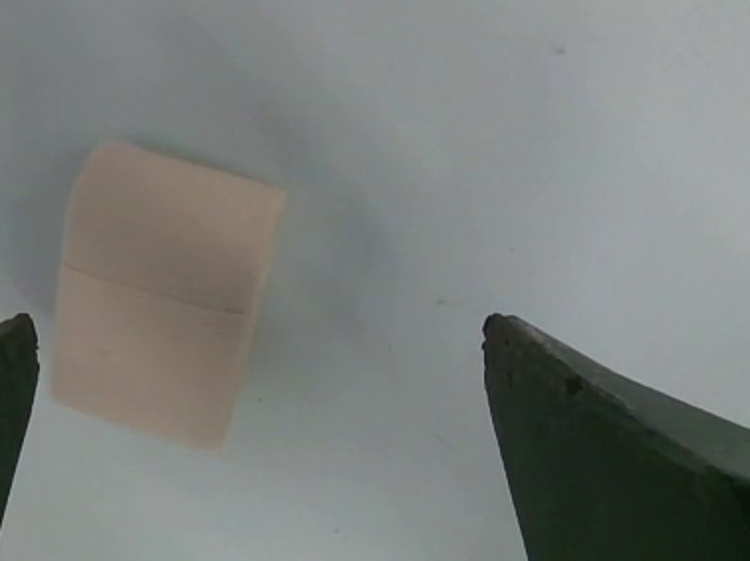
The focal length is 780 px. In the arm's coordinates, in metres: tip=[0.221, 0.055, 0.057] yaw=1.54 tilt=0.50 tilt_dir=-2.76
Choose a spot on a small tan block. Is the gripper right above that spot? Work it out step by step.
Small tan block: pixel (161, 294)
Spot straight below the gripper: (302, 213)
Error right in the image ≈ -0.030 m
Error up in the image ≈ -0.012 m
Image right, in the arm's axes = (cos(yaw), sin(yaw)) = (cos(1.54), sin(1.54)) = (0.031, 1.000)
Image up, in the arm's axes = (-sin(yaw), cos(yaw)) = (-1.000, 0.031)
Move = error right × image right + error up × image up = -0.030 × (0.031, 1.000) + (-0.012) × (-1.000, 0.031) = (0.011, -0.030) m
Goal = tip + move = (0.221, 0.055) + (0.011, -0.030) = (0.232, 0.025) m
Length of the move = √(0.011² + (-0.030)²) = 0.032 m
Lined up (within 0.02 m)? 0.032 ≥ 0.02, so no
